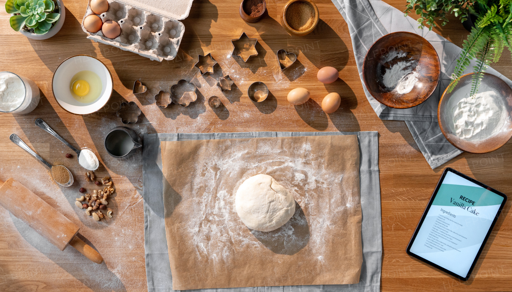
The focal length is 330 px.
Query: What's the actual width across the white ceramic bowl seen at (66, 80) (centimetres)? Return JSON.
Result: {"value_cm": 14.9}
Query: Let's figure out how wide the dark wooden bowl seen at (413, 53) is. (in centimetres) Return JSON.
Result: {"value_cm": 19.4}
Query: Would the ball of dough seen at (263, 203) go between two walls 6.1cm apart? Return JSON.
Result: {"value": false}
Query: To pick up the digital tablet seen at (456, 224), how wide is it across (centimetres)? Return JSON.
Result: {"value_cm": 17.9}
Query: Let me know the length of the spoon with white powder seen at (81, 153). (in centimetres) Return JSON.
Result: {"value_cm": 19.8}
